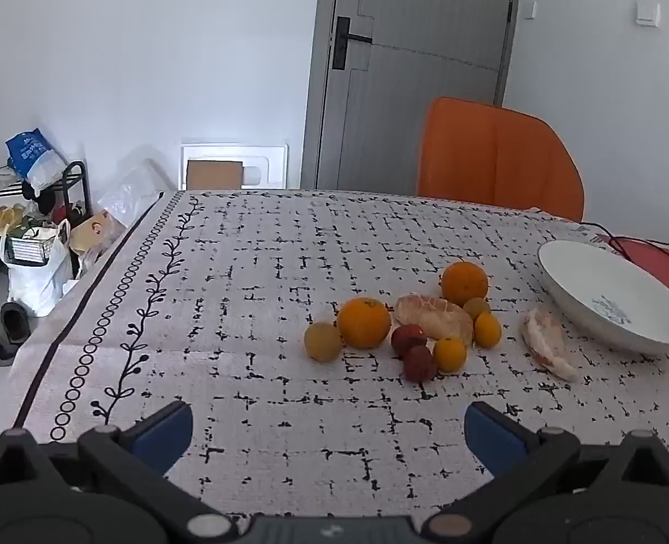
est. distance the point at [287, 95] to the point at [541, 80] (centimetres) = 107.3
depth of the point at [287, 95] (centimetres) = 164.5
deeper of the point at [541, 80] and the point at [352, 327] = point at [541, 80]
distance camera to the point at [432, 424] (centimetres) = 24.4
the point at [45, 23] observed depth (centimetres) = 125.6
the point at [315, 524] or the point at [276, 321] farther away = point at [276, 321]
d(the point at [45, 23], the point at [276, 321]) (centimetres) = 196.5
